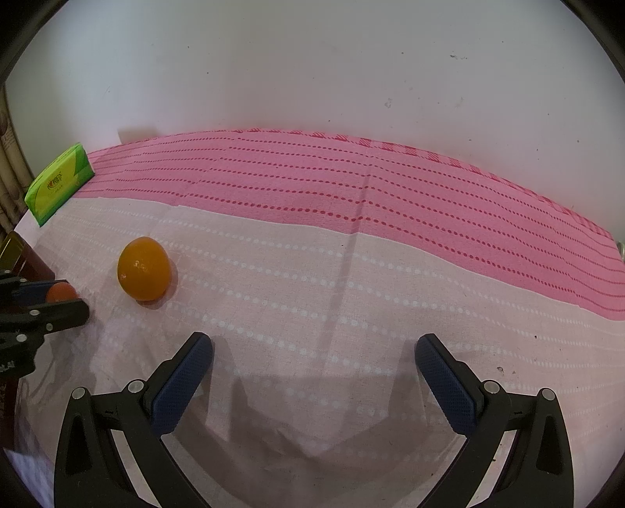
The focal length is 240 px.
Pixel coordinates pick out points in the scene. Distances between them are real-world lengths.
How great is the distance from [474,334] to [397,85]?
230mm

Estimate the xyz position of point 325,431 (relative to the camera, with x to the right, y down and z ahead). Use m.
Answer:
(0.005, 0.072, 0.087)

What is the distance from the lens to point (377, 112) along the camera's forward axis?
21.1 cm

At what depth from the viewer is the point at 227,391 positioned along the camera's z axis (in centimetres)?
9.6

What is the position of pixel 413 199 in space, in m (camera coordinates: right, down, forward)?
(0.079, -0.052, 0.175)

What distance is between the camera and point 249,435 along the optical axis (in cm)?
8.4

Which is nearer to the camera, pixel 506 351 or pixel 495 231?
pixel 506 351

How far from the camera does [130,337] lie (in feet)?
0.35

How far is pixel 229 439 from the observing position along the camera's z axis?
8.2cm

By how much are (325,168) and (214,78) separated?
0.19 meters

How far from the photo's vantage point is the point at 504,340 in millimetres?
107

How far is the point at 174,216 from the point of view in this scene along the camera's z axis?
16.6 cm

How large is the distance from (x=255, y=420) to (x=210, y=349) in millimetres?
40

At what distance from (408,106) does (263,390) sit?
0.27 meters

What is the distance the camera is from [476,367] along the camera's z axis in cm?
10.0

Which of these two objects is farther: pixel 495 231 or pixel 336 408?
pixel 495 231

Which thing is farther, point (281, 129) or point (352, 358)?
point (281, 129)

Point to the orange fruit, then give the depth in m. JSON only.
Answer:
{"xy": [144, 269], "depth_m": 0.106}

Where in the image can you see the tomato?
(60,292)
